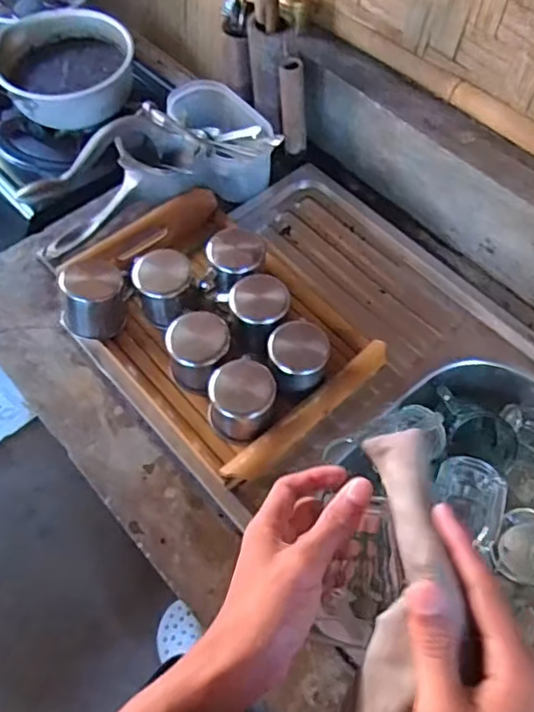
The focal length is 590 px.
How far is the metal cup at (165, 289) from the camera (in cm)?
66.2
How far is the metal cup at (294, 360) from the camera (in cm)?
62.0
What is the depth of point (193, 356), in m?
0.598
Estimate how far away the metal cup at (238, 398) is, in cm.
60.8
